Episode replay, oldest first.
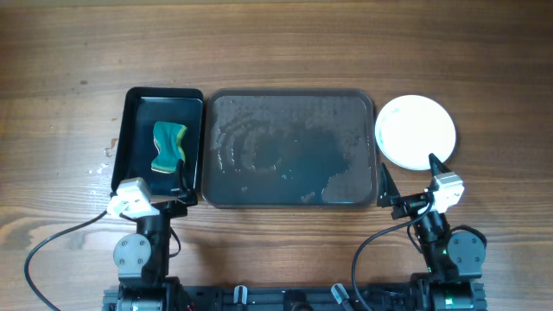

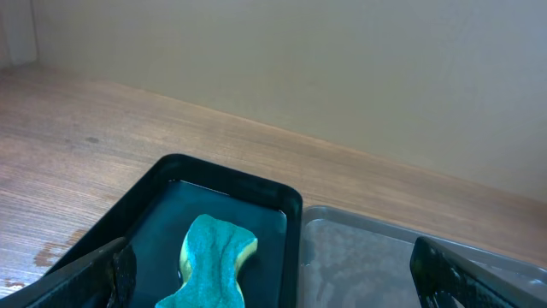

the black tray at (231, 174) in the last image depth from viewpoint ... 0.360 meters
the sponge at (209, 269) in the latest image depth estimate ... 0.239 meters
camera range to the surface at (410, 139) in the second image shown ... 0.610 meters
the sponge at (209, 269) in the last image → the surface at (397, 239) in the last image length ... 0.276 meters
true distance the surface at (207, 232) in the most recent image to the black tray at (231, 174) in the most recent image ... 0.101 meters
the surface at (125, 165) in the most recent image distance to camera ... 0.376 meters
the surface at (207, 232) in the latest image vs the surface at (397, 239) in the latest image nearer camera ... The surface at (207, 232) in the latest image
